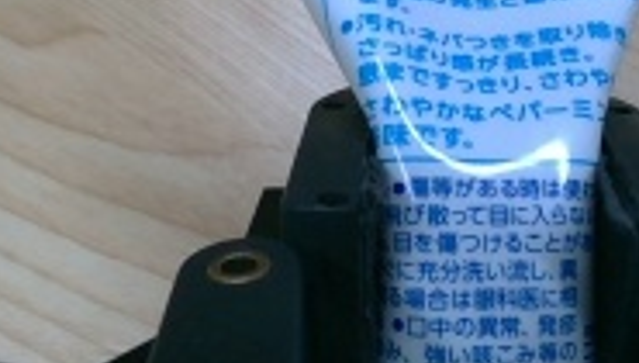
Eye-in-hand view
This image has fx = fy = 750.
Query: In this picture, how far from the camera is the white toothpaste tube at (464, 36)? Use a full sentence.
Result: Seen from the camera, the white toothpaste tube at (464, 36) lies at a depth of 8 cm.
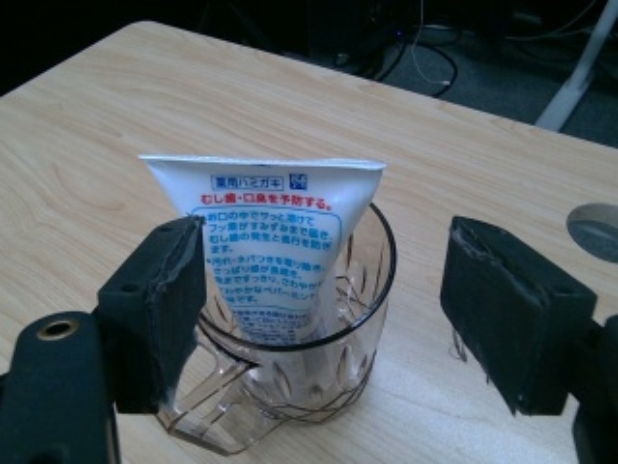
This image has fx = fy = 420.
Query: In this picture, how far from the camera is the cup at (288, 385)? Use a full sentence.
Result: Seen from the camera, the cup at (288, 385) lies at a depth of 16 cm.
